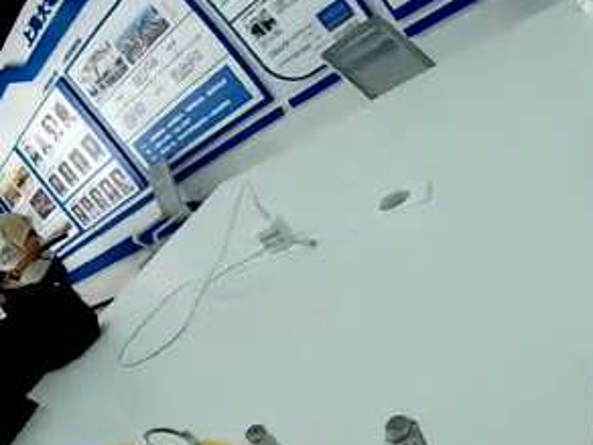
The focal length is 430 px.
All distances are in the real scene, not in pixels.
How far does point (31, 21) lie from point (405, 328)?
10.704ft

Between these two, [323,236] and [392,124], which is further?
[392,124]

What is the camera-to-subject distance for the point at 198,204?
2.962m

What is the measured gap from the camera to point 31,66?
2.660 meters

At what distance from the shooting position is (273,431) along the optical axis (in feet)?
0.928

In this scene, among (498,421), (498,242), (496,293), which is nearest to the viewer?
(498,421)

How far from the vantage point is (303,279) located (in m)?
0.471

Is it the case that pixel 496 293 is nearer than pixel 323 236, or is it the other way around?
pixel 496 293

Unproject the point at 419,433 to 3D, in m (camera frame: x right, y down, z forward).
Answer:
(0.059, 0.089, 0.167)

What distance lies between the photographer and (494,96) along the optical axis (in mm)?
565

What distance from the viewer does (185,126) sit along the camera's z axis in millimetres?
2637

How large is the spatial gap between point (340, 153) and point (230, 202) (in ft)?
1.095

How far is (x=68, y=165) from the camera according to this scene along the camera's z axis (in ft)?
10.374

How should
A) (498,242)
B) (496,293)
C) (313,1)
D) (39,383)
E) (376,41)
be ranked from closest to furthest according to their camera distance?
(496,293), (498,242), (39,383), (376,41), (313,1)

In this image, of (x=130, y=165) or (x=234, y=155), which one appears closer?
(x=234, y=155)

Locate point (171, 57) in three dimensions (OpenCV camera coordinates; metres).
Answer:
(-0.702, -1.005, 2.367)

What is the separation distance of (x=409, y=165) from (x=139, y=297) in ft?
1.843

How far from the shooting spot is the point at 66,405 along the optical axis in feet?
1.705

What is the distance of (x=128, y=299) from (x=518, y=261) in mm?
747

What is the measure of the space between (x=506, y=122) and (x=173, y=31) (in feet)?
7.394

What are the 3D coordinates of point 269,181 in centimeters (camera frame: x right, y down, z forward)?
(-6.1, -9.2, 97.3)

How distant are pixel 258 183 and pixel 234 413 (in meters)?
0.745

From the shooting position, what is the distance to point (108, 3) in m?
2.230
